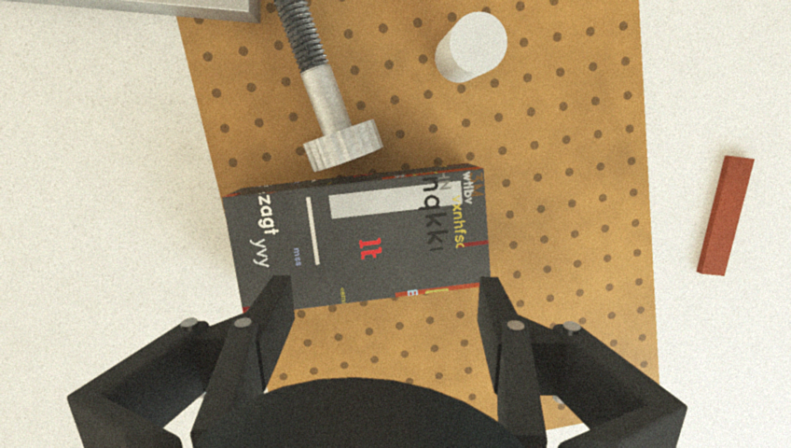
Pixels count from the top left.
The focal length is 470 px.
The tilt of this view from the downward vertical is 12 deg.
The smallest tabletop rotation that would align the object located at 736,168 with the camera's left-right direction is 83 deg.
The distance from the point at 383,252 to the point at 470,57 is 13 centimeters.
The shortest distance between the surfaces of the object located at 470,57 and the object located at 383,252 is 6 centimeters.
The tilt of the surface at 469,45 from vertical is 90 deg.
